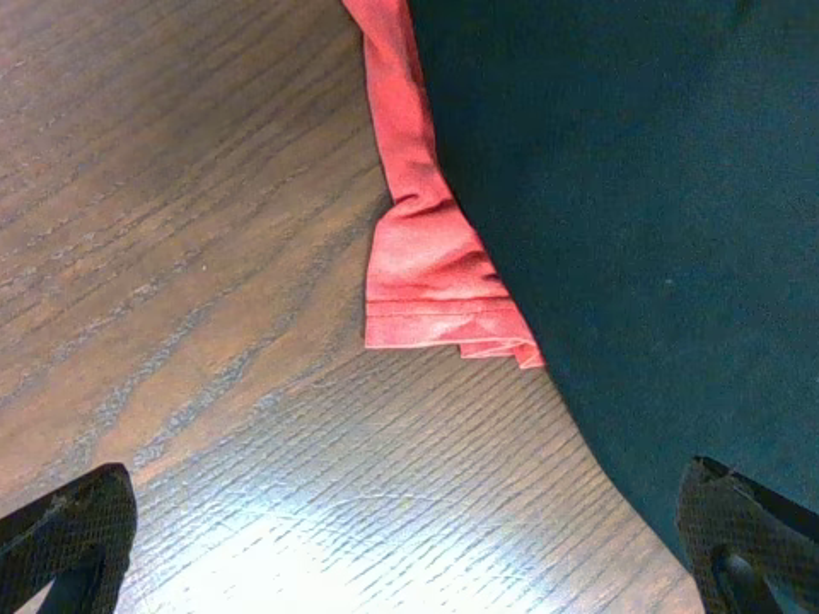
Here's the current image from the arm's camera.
the black garment at <697, 144> approach depth from the fingertips (inches):
6.9
the black garment at <697, 144> vert. offset from the gripper axis, wrist cam (inches; use signs: + is up):
1.4
